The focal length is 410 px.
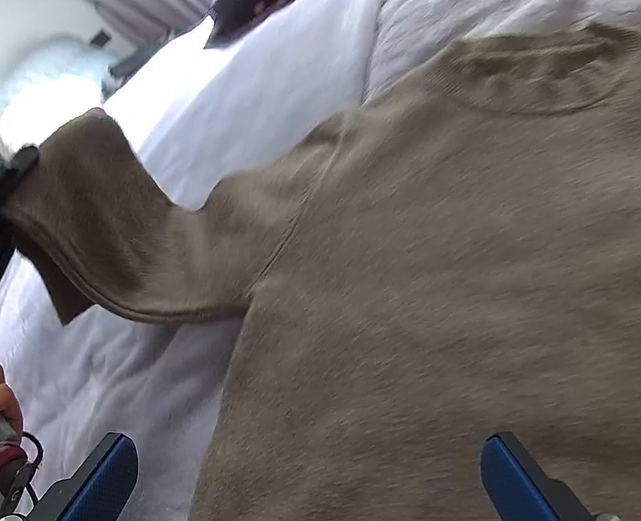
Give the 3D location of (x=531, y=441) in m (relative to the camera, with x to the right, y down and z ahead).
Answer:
(0.087, 0.070, 0.138)

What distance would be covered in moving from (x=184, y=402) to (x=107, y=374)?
14.7cm

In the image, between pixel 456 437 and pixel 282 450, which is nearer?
pixel 456 437

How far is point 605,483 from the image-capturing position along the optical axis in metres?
0.110

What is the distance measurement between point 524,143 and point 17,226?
0.324 metres

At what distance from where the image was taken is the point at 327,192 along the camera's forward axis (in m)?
0.293

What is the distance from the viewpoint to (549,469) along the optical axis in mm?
127

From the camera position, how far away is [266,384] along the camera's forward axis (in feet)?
0.776

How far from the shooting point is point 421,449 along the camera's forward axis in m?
0.164

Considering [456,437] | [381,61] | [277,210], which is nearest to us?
[456,437]

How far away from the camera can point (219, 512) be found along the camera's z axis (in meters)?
0.200

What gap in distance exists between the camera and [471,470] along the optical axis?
5.75 inches

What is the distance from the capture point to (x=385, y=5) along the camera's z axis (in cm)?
45.5

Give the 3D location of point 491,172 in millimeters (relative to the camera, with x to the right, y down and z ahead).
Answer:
(101, -55, 226)

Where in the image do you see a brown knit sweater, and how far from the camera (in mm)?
[519, 298], 179 mm

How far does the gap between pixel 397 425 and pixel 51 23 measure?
2.312 metres

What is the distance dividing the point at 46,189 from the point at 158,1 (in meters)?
2.066

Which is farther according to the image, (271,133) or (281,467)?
(271,133)
